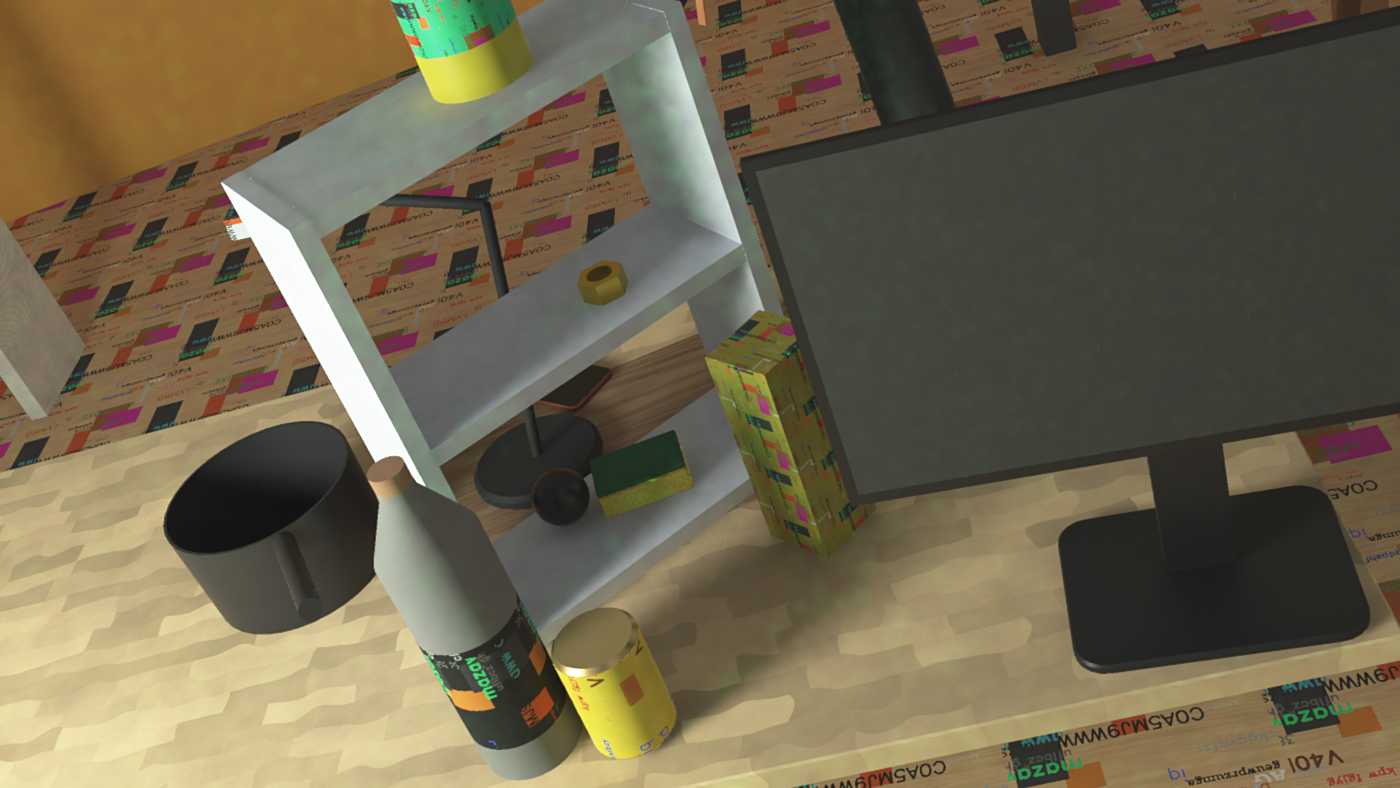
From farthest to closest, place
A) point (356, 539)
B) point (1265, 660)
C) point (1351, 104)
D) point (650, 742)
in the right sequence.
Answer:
point (356, 539) > point (650, 742) > point (1265, 660) > point (1351, 104)

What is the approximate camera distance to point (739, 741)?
4.089 feet

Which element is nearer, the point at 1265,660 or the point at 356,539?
the point at 1265,660

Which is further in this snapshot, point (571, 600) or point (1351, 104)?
point (571, 600)

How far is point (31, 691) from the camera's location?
1.59 m

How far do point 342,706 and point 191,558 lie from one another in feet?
0.72

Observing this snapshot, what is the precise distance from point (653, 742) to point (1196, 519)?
468mm

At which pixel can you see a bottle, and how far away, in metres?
[471,625], 1.183 metres

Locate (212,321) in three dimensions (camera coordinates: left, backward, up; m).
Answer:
(1.127, -3.556, 0.168)

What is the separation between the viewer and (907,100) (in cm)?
143.9

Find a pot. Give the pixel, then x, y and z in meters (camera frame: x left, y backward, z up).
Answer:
[262, 505], at (0.475, -1.669, -0.121)

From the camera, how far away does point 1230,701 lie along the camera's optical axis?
1.89 meters

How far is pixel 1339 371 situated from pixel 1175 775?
0.88 m

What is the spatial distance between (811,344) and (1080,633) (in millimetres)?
329

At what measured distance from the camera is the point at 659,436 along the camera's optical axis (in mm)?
1516

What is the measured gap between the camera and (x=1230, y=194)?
101.5 centimetres

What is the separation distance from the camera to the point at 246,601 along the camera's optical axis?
151.4 cm

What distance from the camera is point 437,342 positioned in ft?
4.59

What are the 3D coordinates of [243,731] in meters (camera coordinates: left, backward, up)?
(0.427, -1.438, -0.316)
